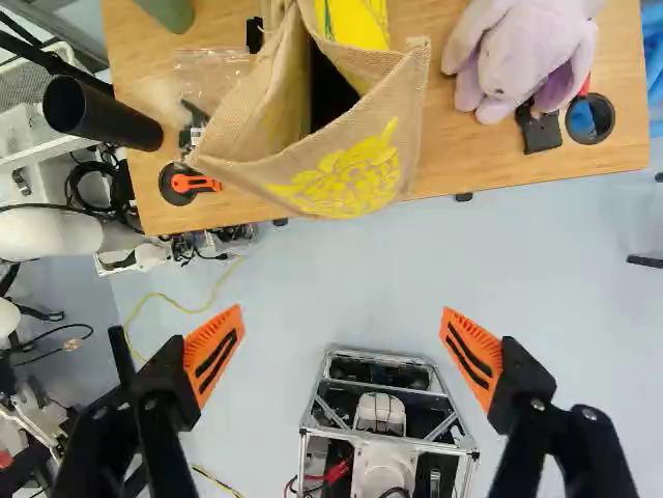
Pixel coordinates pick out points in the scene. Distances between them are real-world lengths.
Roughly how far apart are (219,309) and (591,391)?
1.997 metres

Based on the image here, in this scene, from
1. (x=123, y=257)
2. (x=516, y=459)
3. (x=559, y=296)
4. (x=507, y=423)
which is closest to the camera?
(x=516, y=459)

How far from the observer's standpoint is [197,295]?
136.7cm

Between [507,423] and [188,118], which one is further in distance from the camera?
[188,118]

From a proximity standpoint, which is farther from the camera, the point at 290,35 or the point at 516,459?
the point at 290,35

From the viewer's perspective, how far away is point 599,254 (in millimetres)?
1120

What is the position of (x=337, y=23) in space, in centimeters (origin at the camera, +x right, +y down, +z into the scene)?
(-0.5, -29.0, 29.7)

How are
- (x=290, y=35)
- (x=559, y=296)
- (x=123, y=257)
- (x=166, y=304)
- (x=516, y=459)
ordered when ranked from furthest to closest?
(x=166, y=304) → (x=559, y=296) → (x=123, y=257) → (x=290, y=35) → (x=516, y=459)

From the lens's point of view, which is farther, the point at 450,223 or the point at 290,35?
the point at 450,223

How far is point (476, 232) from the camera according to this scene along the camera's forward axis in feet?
3.817

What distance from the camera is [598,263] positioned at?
1125 millimetres

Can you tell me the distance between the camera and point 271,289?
1.310 metres

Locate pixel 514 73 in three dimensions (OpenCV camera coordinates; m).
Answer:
(0.237, -0.254, 0.329)

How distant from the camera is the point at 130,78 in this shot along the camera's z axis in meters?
0.520

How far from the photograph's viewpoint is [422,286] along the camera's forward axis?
48.24 inches

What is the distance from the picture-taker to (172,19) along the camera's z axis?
17.98 inches

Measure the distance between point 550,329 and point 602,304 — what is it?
0.262m

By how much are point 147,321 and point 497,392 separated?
1.810 metres

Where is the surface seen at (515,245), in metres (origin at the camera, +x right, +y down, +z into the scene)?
(0.822, -0.065, 1.153)

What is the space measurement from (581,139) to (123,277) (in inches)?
78.13

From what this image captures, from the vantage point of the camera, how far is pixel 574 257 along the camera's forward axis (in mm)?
1133

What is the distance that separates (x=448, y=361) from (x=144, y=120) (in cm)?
146.6

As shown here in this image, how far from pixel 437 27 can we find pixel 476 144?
0.744 feet
